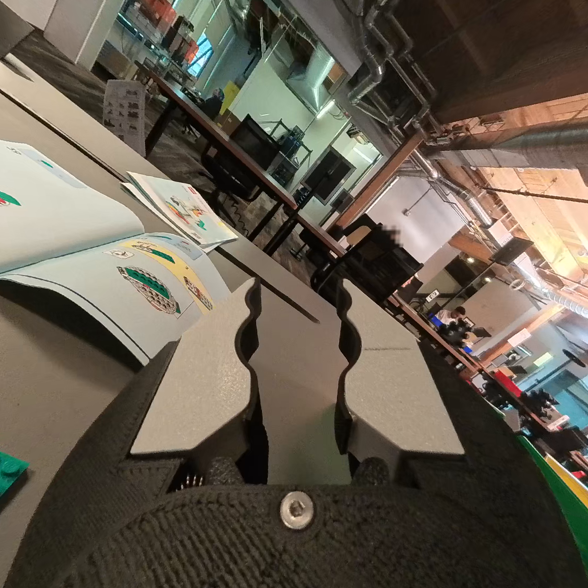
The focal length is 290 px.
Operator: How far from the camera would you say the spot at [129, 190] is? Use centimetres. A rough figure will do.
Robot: 37 centimetres
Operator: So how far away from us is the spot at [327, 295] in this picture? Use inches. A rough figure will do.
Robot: 84 inches
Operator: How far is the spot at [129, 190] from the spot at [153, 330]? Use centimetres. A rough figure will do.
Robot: 26 centimetres
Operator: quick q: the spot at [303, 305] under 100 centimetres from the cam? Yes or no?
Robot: yes
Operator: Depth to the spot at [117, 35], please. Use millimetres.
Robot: 4625 millimetres
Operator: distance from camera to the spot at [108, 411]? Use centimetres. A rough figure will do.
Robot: 7 centimetres
